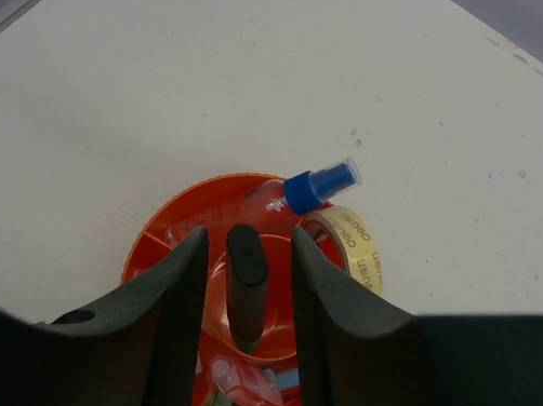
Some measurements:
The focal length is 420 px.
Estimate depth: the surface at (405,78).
0.430 m
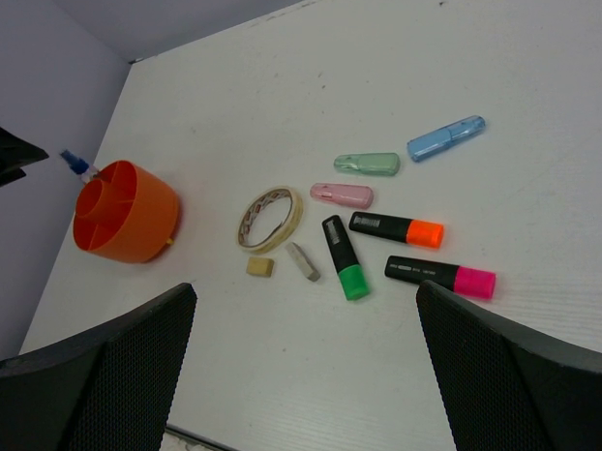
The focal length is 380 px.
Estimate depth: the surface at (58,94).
0.836 m
